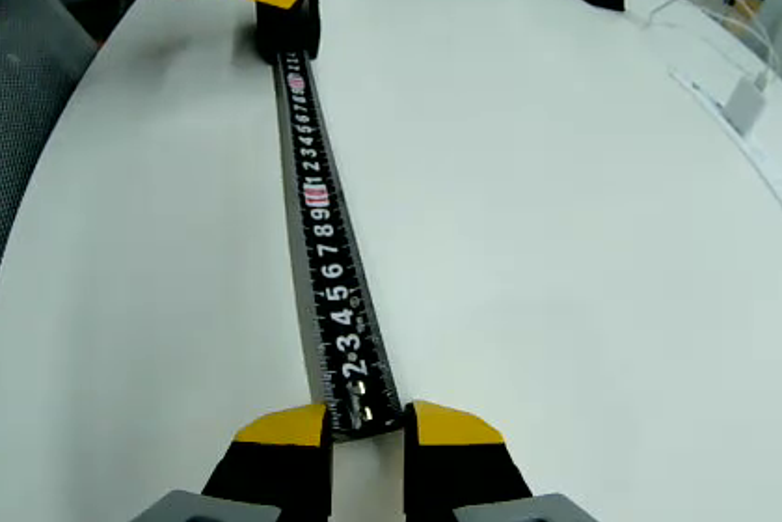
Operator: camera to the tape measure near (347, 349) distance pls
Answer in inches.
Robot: It's 4.8 in away.
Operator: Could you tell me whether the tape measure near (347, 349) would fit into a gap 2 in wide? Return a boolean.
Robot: true
